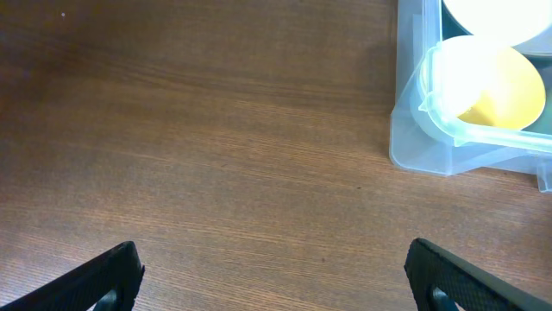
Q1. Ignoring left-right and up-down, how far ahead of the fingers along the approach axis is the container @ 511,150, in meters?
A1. 0.133 meters

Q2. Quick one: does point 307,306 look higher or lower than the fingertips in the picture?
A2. lower

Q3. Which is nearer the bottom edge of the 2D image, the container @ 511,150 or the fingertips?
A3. the fingertips

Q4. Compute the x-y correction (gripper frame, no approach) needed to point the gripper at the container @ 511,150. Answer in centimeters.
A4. 19.0 centimeters to the right, then 2.2 centimeters down

